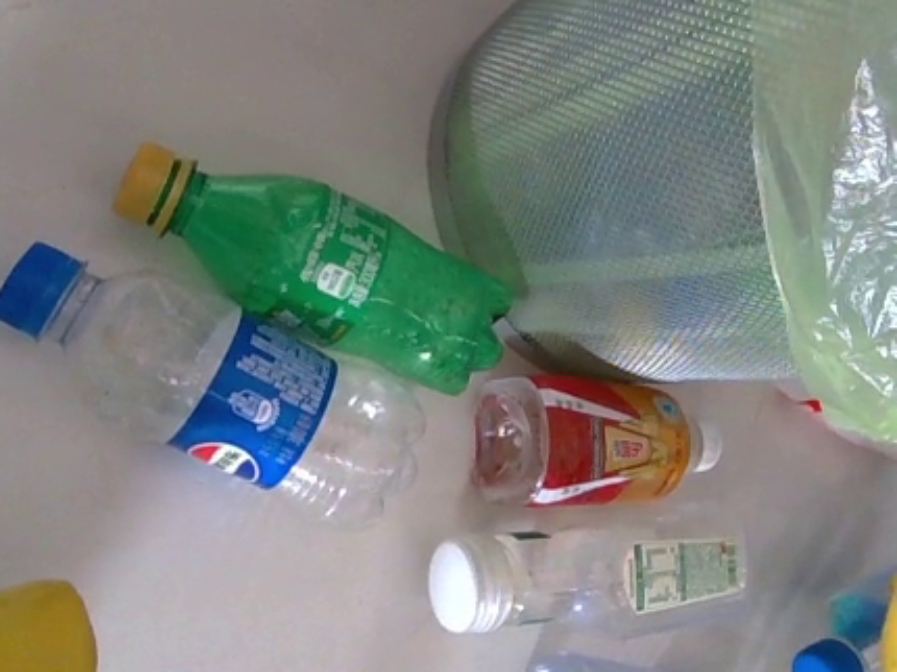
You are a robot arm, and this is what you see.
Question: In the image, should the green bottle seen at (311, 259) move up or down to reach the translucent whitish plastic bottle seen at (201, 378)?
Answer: down

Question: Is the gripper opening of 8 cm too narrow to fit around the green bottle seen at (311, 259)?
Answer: no

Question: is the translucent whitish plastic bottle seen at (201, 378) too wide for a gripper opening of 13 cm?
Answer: no

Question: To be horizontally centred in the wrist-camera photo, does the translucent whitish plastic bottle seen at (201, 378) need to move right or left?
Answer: right

